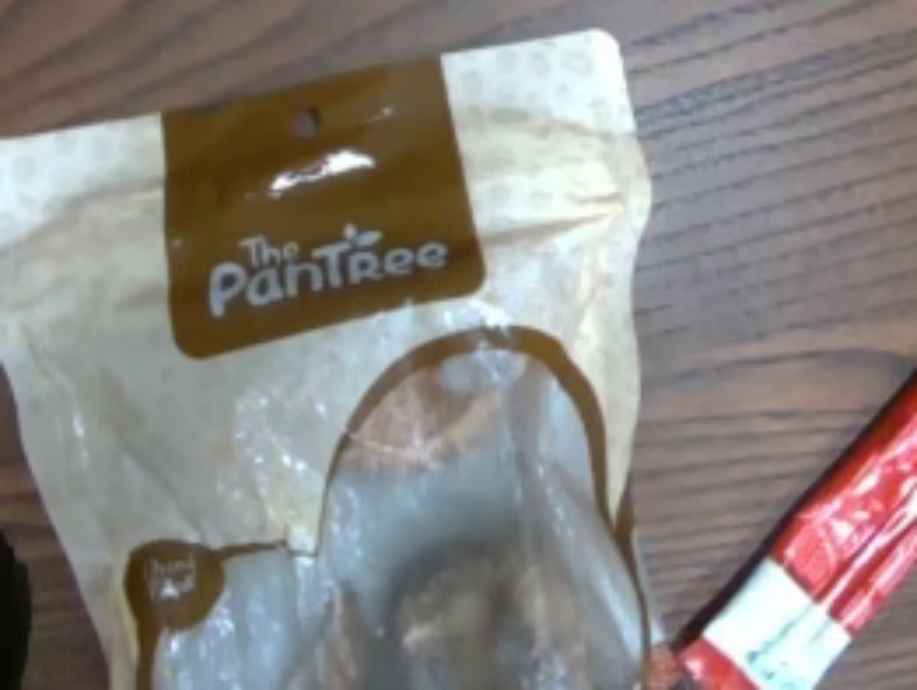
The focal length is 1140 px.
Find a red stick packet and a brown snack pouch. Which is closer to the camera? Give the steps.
Red stick packet: at (855, 537), depth: about 28.6 cm
Brown snack pouch: at (309, 278), depth: about 25.7 cm
Depths: 25.7 < 28.6
Answer: brown snack pouch
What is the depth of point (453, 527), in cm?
26.2
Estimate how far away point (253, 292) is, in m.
0.25
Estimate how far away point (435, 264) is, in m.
0.26
